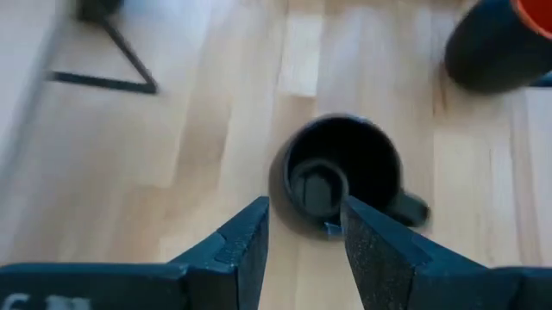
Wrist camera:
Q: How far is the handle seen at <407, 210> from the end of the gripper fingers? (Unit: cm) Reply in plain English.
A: The fingertips are 15 centimeters from the handle seen at <407, 210>.
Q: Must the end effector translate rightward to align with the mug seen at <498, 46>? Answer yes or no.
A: Yes.
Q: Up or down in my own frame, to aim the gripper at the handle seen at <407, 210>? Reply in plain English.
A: In the end effector's frame, pointing straight at the handle seen at <407, 210> requires the gripper to move down.
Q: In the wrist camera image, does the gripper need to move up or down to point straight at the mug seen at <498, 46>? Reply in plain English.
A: Up, toward the mug seen at <498, 46>.
